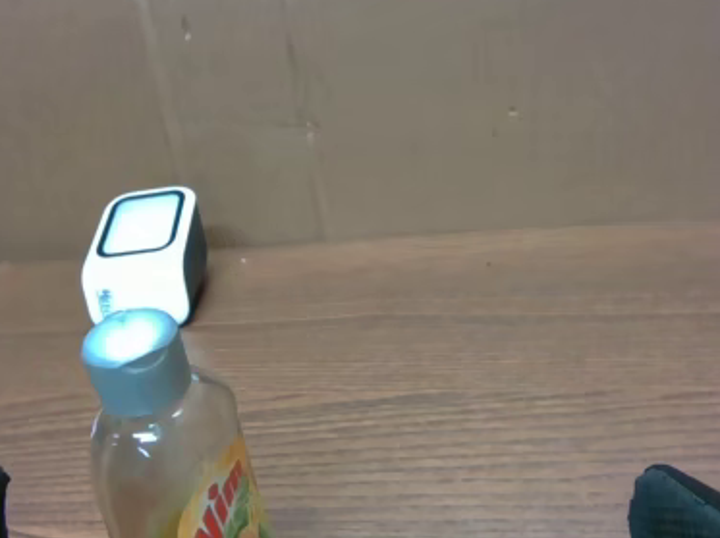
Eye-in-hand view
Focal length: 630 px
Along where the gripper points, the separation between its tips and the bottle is 0.082 metres.
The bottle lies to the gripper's left.
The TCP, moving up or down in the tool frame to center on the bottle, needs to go 0.088 metres down.
